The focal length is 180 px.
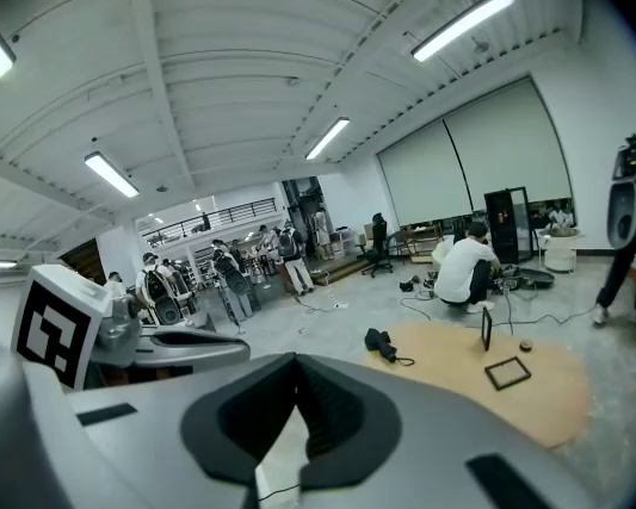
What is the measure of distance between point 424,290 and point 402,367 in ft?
6.208

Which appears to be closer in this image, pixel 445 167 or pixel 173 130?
pixel 173 130

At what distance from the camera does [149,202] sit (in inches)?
98.69

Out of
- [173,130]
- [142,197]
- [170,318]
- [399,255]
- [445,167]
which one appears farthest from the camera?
[399,255]

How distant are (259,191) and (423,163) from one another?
15.217 feet

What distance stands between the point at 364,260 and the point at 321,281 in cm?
129.9

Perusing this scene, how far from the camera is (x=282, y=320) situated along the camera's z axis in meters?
2.561

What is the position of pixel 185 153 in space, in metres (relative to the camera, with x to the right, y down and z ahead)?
(-1.814, -1.478, 1.990)

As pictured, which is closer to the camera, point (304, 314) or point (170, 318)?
point (170, 318)

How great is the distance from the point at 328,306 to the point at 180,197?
3390 mm

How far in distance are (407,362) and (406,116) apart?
410.4 centimetres

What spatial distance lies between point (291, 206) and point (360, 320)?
439.6 centimetres

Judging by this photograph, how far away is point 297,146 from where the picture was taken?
310.2 cm

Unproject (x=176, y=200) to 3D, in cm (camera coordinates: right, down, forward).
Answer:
(-268.6, -109.2, 281.6)

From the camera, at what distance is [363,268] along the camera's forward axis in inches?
162.73

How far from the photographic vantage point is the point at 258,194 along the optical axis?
5552 mm

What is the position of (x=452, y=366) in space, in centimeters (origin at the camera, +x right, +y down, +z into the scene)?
(54.7, 42.9, 55.3)

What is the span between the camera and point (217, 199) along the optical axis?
5.020 meters

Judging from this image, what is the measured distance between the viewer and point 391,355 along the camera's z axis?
28.23 inches

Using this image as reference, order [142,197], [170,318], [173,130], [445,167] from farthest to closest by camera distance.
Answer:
[445,167], [142,197], [170,318], [173,130]

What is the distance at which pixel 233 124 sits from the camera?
1.940 metres

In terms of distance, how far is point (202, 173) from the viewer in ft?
8.959

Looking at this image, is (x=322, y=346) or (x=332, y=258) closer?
(x=322, y=346)
